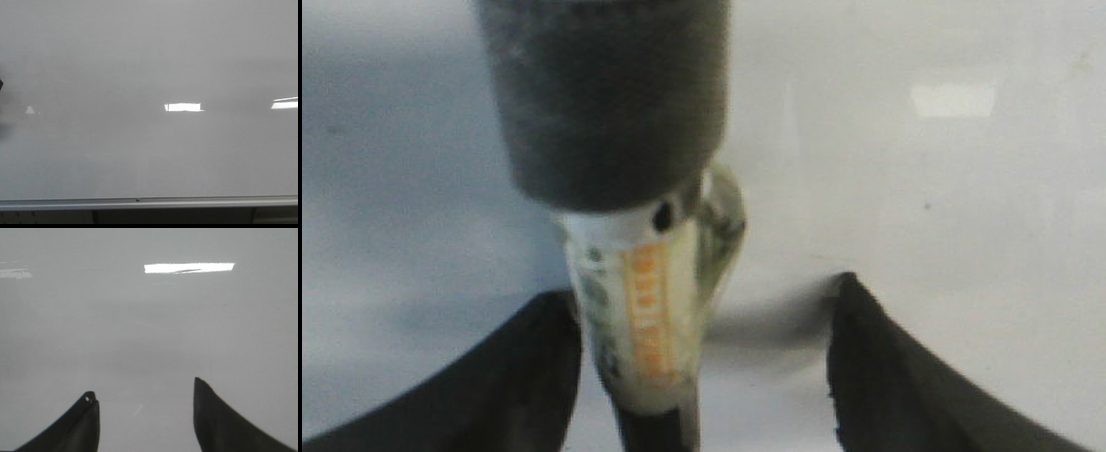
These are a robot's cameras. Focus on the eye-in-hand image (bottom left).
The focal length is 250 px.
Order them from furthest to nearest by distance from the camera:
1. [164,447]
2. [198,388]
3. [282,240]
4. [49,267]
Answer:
[164,447], [49,267], [282,240], [198,388]

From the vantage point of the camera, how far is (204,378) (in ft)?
1.248

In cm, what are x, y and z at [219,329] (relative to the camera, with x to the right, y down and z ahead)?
(10.0, -1.5, 36.5)

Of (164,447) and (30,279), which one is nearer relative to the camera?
(30,279)

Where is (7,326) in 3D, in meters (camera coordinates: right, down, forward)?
(-0.219, -0.021, 0.390)

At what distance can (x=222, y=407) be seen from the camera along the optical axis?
93 mm

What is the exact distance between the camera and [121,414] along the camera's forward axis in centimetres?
40.3

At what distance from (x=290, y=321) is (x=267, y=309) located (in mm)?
35

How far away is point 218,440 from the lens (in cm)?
8.6

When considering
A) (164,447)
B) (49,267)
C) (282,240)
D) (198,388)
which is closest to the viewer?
(198,388)

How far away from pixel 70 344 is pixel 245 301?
263mm

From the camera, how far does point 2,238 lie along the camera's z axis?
365 mm

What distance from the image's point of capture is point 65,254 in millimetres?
362

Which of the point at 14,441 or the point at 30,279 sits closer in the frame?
the point at 30,279

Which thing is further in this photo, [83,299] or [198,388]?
[83,299]

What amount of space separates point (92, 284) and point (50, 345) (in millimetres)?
116

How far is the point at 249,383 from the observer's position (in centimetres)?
37.7

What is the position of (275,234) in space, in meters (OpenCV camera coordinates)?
(0.164, -0.137, 0.335)

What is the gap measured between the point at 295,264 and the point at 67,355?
346mm

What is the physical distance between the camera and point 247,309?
0.356 metres

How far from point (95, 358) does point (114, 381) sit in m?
0.046

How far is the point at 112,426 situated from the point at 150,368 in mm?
116

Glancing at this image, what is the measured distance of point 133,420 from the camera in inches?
15.89
